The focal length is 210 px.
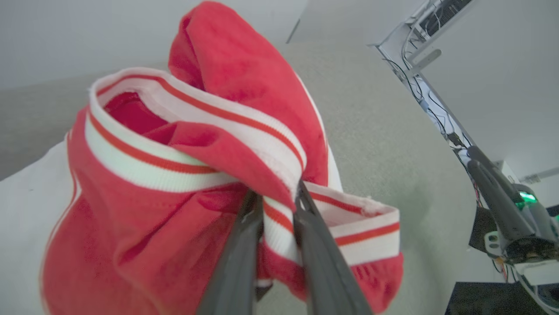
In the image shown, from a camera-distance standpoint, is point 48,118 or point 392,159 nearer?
point 48,118

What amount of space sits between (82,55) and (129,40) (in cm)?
7.2

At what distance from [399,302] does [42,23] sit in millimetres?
587

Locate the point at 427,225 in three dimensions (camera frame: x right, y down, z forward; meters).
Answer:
(0.266, 0.133, 0.369)

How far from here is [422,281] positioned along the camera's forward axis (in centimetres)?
31.0

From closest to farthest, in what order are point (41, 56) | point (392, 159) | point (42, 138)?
1. point (42, 138)
2. point (41, 56)
3. point (392, 159)

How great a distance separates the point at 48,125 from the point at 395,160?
485 millimetres

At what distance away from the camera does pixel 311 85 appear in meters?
0.39

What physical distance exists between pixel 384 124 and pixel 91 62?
1.775 feet

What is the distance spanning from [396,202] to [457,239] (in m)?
0.19

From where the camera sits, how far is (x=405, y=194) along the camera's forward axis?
1.212ft

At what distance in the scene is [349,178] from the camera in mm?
319

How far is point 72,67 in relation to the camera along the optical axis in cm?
32.1

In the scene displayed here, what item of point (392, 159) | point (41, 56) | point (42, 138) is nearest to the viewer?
point (42, 138)

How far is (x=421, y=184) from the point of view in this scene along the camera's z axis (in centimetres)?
41.2

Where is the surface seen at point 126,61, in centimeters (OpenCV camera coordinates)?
(-26.2, -15.3, 36.6)

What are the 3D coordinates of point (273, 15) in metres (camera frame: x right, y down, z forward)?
(-0.008, -0.289, 0.456)

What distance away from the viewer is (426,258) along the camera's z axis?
1.096ft

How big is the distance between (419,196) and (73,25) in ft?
2.01

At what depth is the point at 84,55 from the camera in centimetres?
31.8

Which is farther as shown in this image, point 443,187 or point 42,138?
point 443,187

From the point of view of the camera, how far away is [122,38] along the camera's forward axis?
330 millimetres
